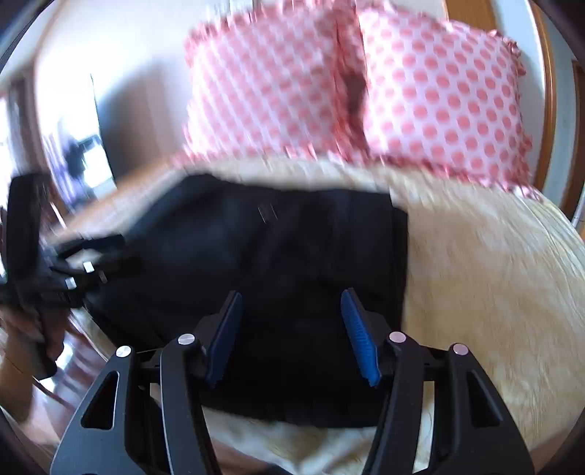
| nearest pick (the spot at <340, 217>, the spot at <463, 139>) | the spot at <340, 217> |
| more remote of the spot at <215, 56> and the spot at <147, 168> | the spot at <147, 168> |
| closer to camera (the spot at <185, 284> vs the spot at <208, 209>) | the spot at <185, 284> |
